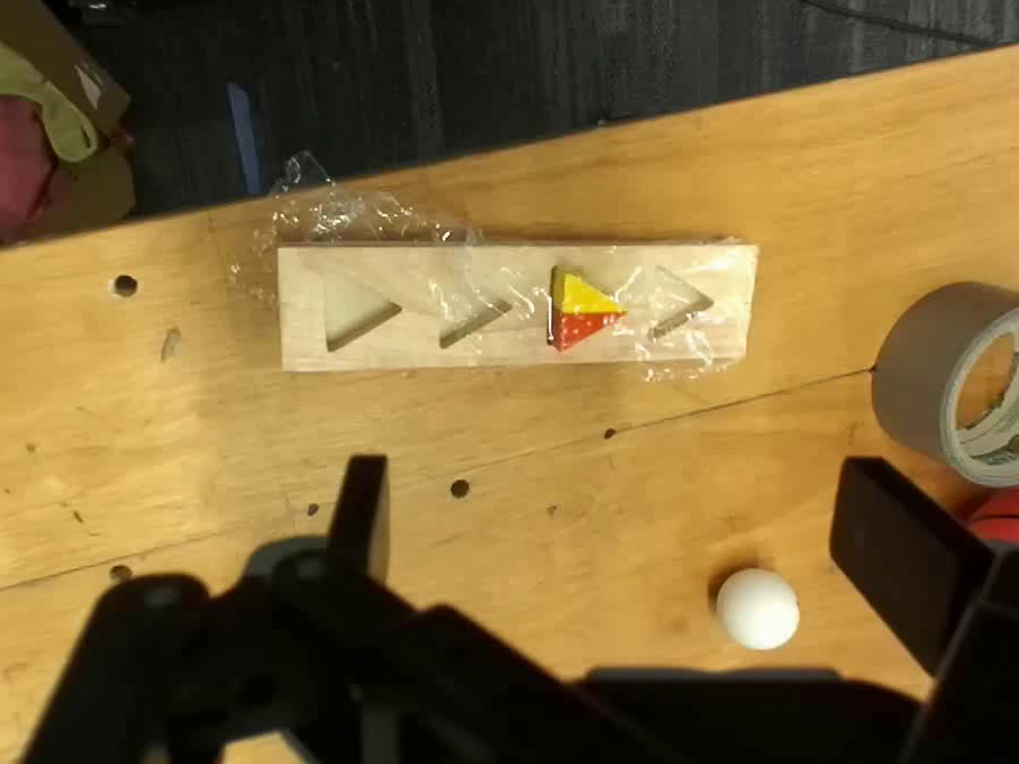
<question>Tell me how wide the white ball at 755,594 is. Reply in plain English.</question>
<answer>It's about 3.9 centimetres across.</answer>
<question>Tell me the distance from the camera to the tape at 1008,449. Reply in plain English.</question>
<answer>Close to 42.5 centimetres.</answer>
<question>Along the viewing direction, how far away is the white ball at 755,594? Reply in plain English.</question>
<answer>Estimated at 42.0 centimetres.</answer>
